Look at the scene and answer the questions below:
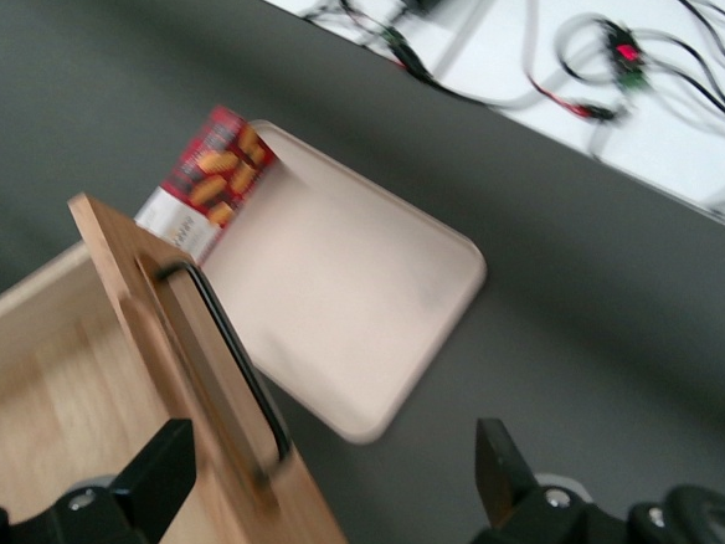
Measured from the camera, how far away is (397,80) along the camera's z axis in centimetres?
63.8

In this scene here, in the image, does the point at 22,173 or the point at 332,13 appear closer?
the point at 332,13

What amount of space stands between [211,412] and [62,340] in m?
0.172

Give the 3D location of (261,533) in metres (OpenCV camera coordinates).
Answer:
(-0.053, 0.136, 0.250)

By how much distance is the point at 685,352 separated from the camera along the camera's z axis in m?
0.505

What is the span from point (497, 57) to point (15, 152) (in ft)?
2.432

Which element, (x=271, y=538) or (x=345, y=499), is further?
(x=345, y=499)

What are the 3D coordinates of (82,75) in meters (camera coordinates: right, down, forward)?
(-0.448, -0.315, 0.750)

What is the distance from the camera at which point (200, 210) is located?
0.582 m

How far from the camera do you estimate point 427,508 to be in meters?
0.522

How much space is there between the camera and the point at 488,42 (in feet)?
2.056

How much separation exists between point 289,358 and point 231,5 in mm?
544

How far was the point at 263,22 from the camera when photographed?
702mm

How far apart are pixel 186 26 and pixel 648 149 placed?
676mm

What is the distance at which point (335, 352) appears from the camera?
1.894ft

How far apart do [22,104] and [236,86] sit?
376mm

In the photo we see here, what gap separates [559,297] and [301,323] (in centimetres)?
30.5

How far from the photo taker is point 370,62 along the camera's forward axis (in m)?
0.653

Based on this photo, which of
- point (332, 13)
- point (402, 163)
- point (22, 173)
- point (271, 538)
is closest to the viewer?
point (271, 538)

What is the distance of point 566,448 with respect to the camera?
508 millimetres

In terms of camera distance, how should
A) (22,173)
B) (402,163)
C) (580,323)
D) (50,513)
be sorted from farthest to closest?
(22,173), (402,163), (580,323), (50,513)

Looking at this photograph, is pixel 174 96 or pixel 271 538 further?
pixel 174 96

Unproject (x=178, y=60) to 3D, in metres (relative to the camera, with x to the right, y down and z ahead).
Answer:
(-0.282, -0.324, 0.719)
